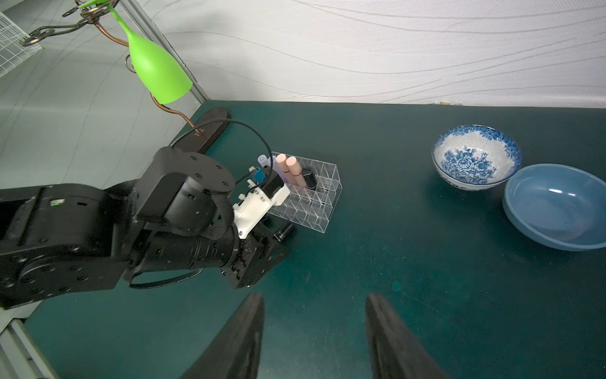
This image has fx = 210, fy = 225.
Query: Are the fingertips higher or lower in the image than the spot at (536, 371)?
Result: Higher.
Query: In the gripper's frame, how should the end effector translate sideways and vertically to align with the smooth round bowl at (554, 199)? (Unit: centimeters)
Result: 35.6 centimeters right, 7.0 centimeters down.
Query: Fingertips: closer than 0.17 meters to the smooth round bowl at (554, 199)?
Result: No.
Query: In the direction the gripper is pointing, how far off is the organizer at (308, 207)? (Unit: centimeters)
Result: 30.2 centimeters.
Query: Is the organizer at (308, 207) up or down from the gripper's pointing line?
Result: Down.
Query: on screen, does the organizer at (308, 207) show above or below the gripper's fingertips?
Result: Above.
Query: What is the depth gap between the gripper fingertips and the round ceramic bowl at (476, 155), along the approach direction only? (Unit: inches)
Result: 11.3 inches.
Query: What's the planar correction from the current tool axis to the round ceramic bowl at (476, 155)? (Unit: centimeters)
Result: 28.3 centimeters right, 3.4 centimeters down.
